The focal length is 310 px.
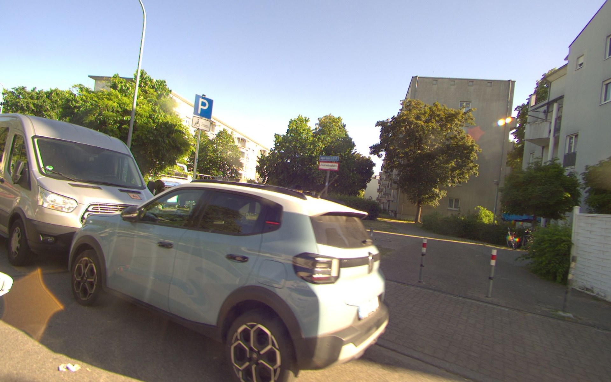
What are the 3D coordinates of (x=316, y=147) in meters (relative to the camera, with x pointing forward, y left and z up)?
(30.82, -0.96, 4.88)

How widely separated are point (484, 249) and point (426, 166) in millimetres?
17950

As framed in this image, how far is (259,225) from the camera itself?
8.62 ft

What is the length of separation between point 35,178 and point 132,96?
10.6 m

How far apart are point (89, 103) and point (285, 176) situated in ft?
71.7

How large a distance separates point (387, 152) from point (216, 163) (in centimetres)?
2266

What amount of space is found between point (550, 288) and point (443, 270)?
2376mm

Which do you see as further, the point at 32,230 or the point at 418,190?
the point at 418,190

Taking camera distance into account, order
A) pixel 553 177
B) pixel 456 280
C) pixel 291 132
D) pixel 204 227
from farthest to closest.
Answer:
pixel 291 132 > pixel 553 177 > pixel 456 280 > pixel 204 227

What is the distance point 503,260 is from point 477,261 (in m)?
1.82

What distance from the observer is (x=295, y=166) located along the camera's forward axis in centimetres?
3209

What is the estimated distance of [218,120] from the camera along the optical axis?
6966 cm

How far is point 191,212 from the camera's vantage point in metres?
2.99

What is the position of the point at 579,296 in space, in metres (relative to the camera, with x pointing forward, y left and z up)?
(7.12, -6.18, -2.11)

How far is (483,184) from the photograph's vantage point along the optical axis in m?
36.3

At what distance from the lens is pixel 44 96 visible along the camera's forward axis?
23.1 meters

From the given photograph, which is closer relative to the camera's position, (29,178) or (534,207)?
(29,178)

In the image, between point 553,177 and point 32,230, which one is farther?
point 553,177

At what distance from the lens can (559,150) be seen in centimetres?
2240

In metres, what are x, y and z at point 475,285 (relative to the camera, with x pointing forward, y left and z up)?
(7.09, -3.81, -1.87)

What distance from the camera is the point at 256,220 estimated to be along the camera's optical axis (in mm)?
2796

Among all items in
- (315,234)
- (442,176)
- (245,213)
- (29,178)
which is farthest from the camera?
(442,176)

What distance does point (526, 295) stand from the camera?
6.69 metres
